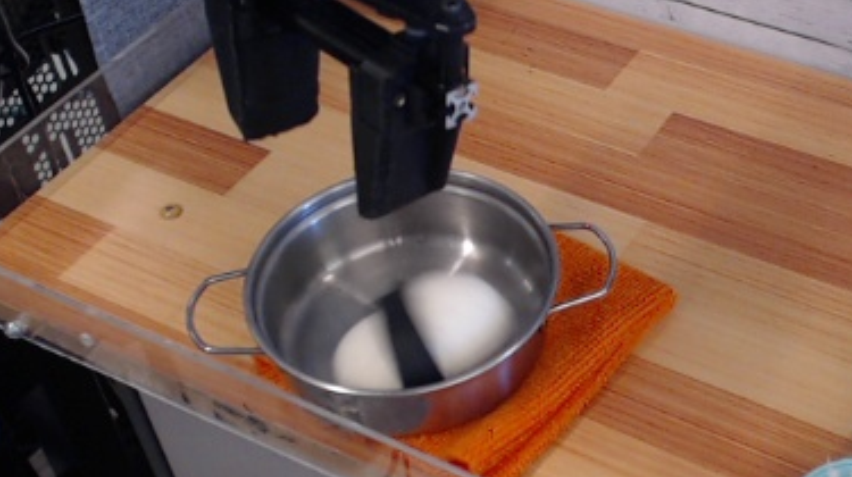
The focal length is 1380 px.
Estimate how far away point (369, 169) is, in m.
0.354
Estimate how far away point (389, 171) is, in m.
0.352
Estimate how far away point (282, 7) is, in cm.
36.8
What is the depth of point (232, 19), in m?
0.371
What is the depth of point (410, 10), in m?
0.328
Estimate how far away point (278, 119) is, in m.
0.401
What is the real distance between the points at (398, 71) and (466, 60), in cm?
2.3
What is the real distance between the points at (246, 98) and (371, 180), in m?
0.058
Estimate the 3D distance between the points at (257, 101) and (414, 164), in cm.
5.7
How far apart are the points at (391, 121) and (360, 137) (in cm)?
1.4
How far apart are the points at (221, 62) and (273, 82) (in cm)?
1.6
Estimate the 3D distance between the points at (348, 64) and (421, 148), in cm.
2.9
